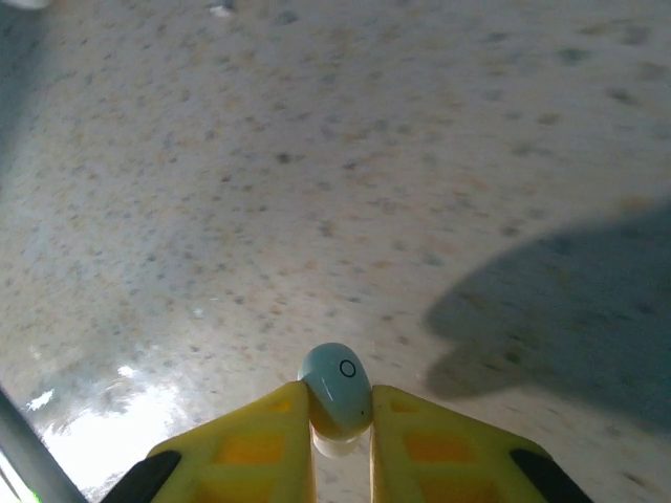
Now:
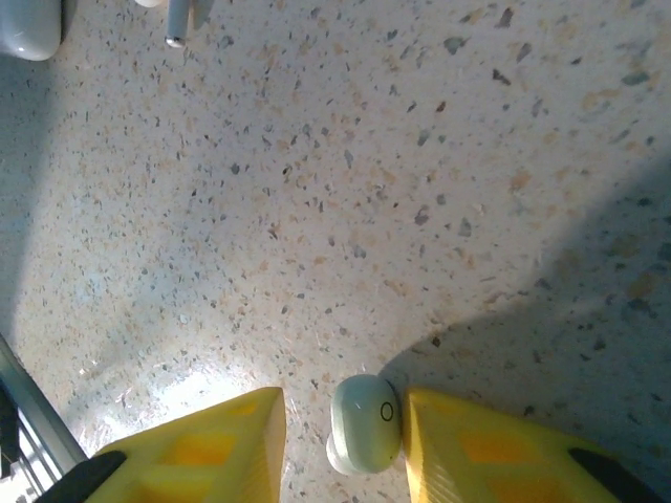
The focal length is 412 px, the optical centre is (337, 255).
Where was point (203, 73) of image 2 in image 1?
[253, 50]
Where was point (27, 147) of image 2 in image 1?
[0, 105]
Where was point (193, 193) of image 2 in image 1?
[226, 178]
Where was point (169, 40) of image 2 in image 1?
[214, 7]
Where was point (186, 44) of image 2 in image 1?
[235, 14]
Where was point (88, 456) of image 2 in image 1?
[54, 453]
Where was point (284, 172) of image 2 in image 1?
[346, 168]
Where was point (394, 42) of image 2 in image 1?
[500, 45]
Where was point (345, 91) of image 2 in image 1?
[433, 90]
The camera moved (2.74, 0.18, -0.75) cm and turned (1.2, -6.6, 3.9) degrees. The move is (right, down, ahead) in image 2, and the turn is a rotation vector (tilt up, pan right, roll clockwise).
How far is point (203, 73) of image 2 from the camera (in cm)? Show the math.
In image 1: (253, 50)
Lens distortion: small
Without the rotation = (253, 50) rotated by (-1.2, 6.6, -3.9) degrees = (289, 69)
Disparity in x = 289 − 203 = 86 px
Pixels from centre = 289 − 337 = -48 px
Depth = (focal length × move right − pixels from centre × move ahead) ÷ disparity = (412 × 2.74 − (-48) × (-0.75)) ÷ 86 = (1128.88 − 36) ÷ 86 = 1092.88 ÷ 86 = 12.7 cm
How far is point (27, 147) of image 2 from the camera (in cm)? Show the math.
In image 1: (0, 105)
Lens distortion: small
Without the rotation = (0, 105) rotated by (-1.2, 6.6, -3.9) degrees = (66, 146)
Disparity in x = 66 − 27 = 39 px
Pixels from centre = 66 − 337 = -271 px
Depth = (focal length × move right − pixels from centre × move ahead) ÷ disparity = (412 × 2.74 − (-271) × (-0.75)) ÷ 39 = (1128.88 − 203.25) ÷ 39 = 925.63 ÷ 39 = 23.7 cm
